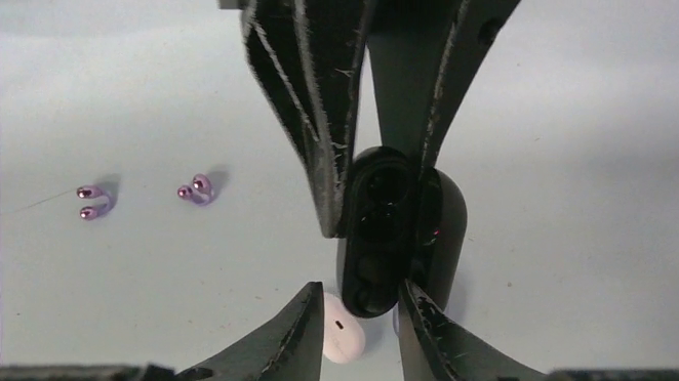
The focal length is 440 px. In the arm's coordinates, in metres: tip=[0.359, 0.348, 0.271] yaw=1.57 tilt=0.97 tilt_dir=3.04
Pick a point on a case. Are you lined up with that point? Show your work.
Case: pixel (390, 231)
Where the gripper would land, going straight down: (356, 288)
Gap right in the picture ≈ 0.011 m
Gap up in the picture ≈ 0.020 m
Picture right, in the arm's axes = (cos(yaw), sin(yaw)) = (cos(1.57), sin(1.57)) = (0.001, 1.000)
Picture up, in the arm's axes = (-sin(yaw), cos(yaw)) = (-1.000, 0.001)
Move = gap right · picture right + gap up · picture up = 0.011 · (0.001, 1.000) + 0.020 · (-1.000, 0.001) = (-0.020, 0.011) m
New position = tip + move = (0.359, 0.348) + (-0.020, 0.011) = (0.339, 0.359) m
Length of the move = √((-0.020)² + 0.011²) = 0.023 m
Lined up (within 0.02 m)? 0.023 ≥ 0.02, so no
